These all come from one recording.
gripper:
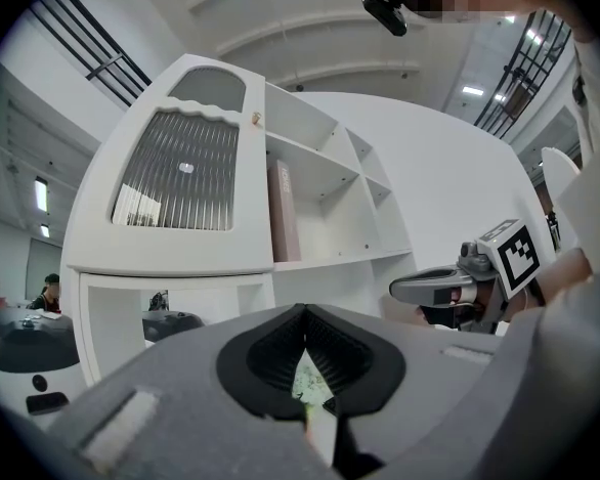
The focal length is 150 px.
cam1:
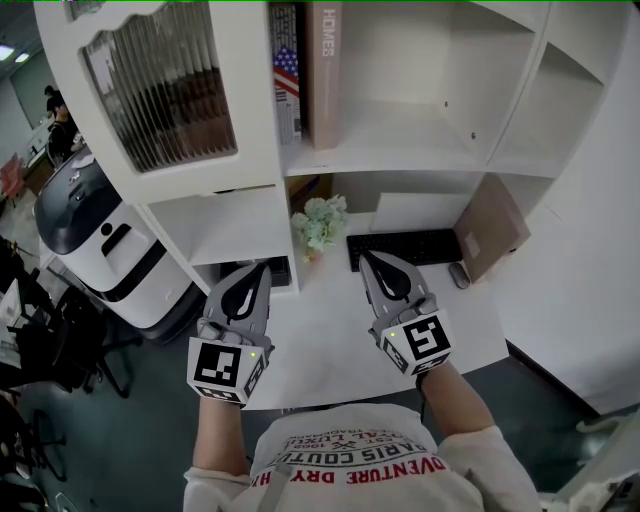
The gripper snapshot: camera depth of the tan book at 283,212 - 13.6 inches
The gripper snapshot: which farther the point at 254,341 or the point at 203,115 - the point at 203,115
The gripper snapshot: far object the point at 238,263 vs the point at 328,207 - the point at 328,207
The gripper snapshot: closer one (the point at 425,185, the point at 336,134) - the point at 336,134
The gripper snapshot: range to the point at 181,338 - 2.3 inches
